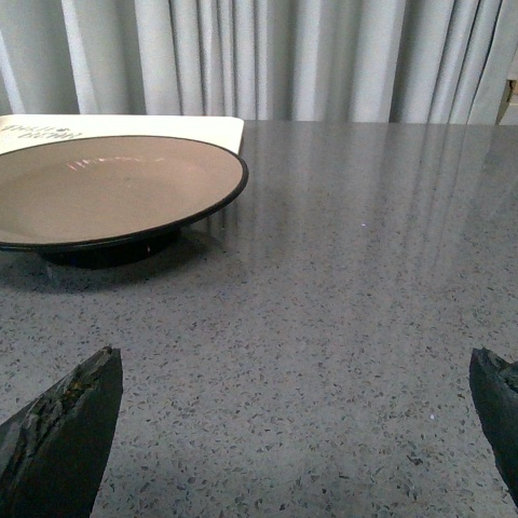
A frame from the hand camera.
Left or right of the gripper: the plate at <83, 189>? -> left
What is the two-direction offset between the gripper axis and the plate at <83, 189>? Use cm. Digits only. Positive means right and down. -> -15.9, 6.5
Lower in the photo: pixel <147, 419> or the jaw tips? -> pixel <147, 419>
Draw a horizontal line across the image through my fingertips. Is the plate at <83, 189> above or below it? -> above
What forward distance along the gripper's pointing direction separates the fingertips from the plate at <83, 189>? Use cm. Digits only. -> 29.0
